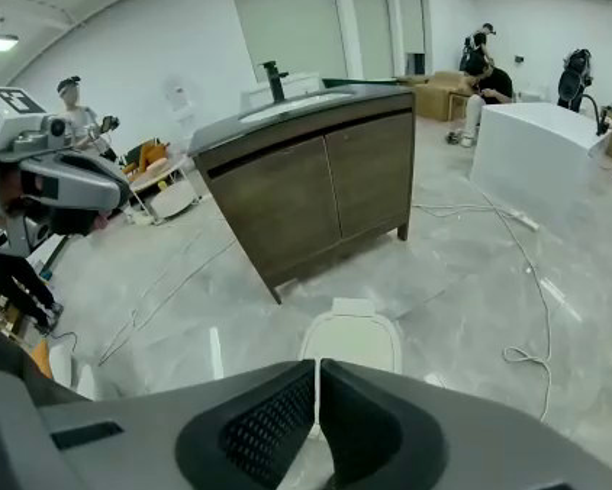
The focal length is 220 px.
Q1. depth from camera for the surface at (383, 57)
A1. 2.90 metres.

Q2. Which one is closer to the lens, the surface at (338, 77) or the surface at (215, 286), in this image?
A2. The surface at (215, 286).

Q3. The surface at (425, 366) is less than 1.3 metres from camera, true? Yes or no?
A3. Yes.

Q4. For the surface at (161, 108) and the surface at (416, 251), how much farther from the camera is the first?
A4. 1.38 metres.

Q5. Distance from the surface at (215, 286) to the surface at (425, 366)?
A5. 1.12 metres.

